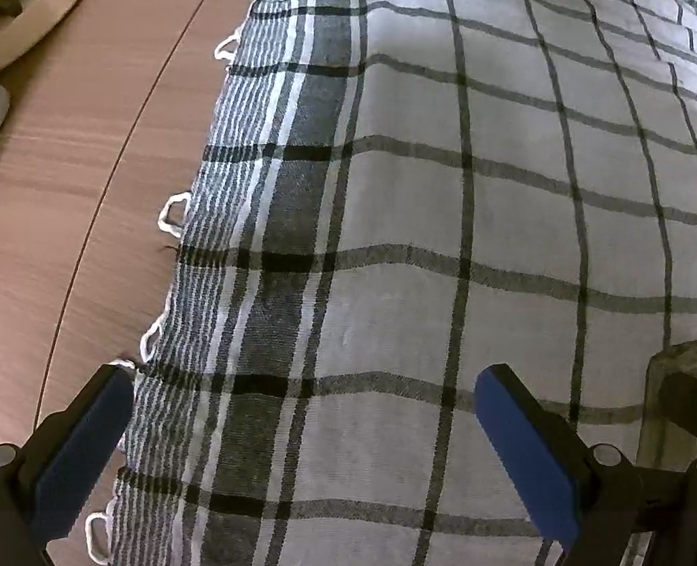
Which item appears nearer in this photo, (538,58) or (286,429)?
(286,429)

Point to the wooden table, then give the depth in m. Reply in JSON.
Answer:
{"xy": [90, 128], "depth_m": 0.197}

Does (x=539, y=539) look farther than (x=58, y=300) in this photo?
No

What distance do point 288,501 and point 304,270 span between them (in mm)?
96

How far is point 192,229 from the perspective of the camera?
6.98 inches

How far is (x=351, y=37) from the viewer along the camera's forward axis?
0.20 m

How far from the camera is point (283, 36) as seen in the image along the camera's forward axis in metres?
0.21

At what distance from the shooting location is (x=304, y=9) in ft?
0.70

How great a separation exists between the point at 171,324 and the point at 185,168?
0.255ft

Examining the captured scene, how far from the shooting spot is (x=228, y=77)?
0.651 ft

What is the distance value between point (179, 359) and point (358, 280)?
0.268 feet

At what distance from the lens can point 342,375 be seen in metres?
0.16

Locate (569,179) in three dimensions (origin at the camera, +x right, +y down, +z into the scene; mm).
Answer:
(113, -50, 186)

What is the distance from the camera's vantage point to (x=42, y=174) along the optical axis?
18.9 centimetres

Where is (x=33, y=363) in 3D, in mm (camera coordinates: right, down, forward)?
(-155, 45, 163)

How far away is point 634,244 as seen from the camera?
0.18 meters

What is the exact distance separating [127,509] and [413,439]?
0.13 metres

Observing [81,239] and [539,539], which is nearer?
[539,539]
